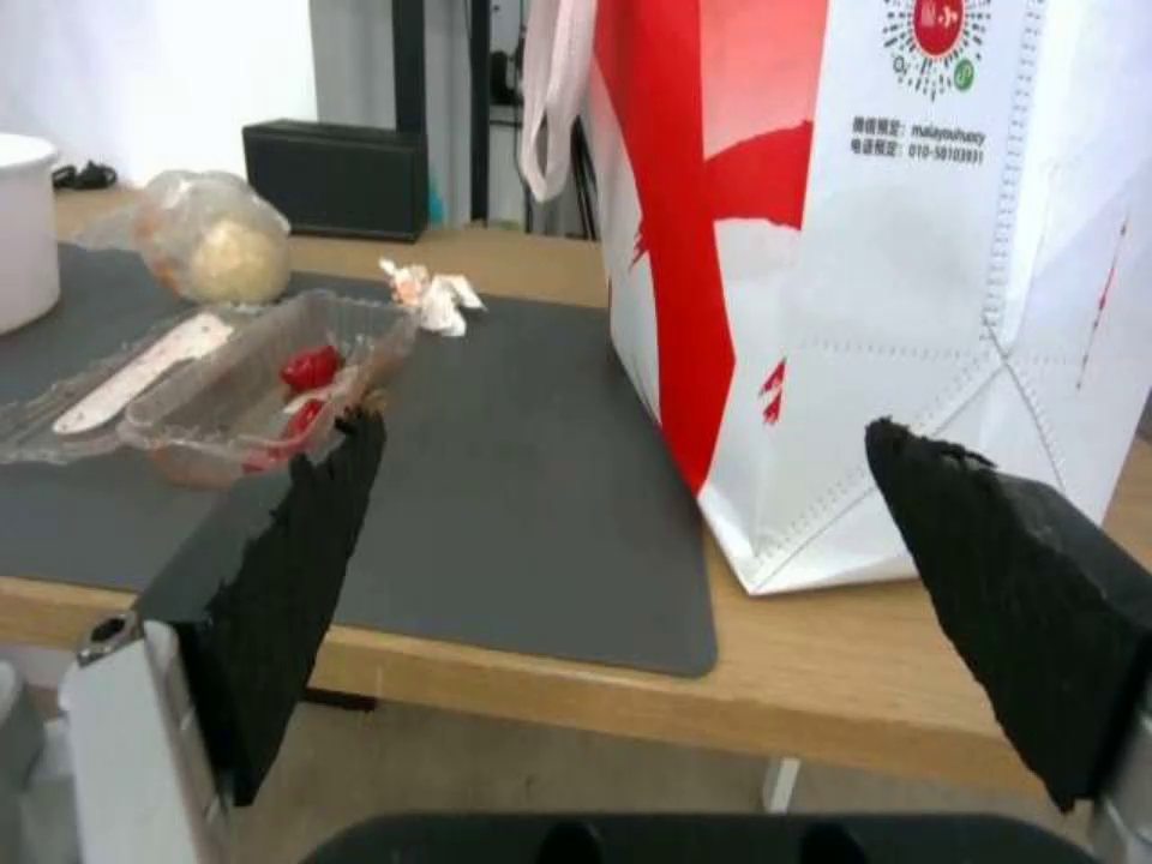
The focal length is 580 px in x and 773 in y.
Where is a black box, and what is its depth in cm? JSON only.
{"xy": [342, 181], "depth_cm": 75.1}
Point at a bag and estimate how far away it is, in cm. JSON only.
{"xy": [874, 205], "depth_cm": 24.3}
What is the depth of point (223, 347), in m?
0.400
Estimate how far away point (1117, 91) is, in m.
0.237
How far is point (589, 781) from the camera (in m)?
1.090
